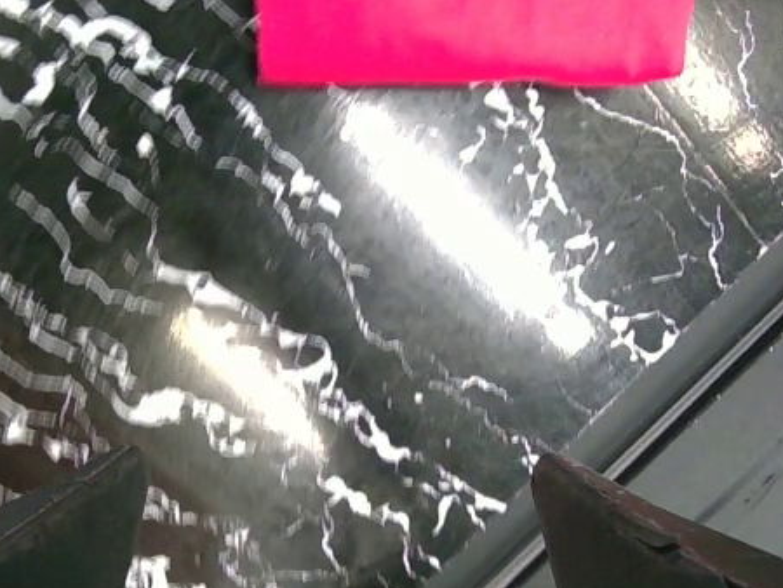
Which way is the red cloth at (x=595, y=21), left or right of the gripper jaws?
I'm going with right.
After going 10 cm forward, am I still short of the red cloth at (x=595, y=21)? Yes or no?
Yes.
